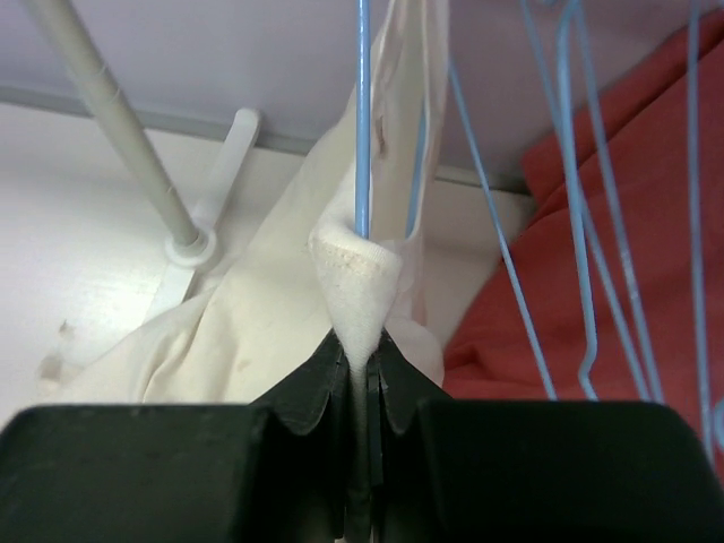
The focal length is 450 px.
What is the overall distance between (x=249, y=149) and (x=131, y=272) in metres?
0.20

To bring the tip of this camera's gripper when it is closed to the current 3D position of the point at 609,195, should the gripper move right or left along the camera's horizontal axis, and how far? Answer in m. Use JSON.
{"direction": "right", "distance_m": 0.220}

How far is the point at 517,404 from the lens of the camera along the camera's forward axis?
0.03 m

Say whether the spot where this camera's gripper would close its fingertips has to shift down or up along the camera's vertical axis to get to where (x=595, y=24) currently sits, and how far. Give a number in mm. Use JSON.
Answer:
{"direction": "up", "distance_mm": 229}

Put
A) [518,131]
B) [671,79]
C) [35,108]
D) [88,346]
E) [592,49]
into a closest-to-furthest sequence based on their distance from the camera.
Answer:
[671,79], [592,49], [88,346], [518,131], [35,108]

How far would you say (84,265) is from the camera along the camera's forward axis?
0.49 m

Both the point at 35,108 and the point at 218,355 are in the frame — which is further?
the point at 35,108

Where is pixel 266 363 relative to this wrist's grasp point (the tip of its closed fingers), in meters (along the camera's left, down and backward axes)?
(0.097, 0.078, -0.321)

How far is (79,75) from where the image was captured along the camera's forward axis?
239 mm

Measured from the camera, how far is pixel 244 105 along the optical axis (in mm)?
539

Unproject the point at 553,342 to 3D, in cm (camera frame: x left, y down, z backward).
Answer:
(-17.8, 6.6, -40.5)

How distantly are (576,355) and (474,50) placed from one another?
292 mm

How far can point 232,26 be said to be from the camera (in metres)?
0.43

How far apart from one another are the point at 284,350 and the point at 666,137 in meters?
0.40

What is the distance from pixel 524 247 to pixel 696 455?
479 millimetres

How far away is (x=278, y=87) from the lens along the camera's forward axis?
0.50 m

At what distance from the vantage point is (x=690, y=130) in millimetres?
324

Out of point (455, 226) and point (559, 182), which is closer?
point (559, 182)

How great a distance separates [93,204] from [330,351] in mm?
512

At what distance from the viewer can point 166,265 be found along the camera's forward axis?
0.50m

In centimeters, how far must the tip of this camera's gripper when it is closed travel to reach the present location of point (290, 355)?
34.1

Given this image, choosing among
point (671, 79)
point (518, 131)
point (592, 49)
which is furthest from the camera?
point (518, 131)

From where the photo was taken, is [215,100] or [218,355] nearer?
[218,355]

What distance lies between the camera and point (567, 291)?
1.351ft

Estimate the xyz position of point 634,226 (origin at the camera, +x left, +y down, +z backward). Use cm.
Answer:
(-22.7, -3.5, -36.3)

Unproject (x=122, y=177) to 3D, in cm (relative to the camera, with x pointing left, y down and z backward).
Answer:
(28.2, -11.1, -53.1)

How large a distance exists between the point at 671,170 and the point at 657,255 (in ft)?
0.23
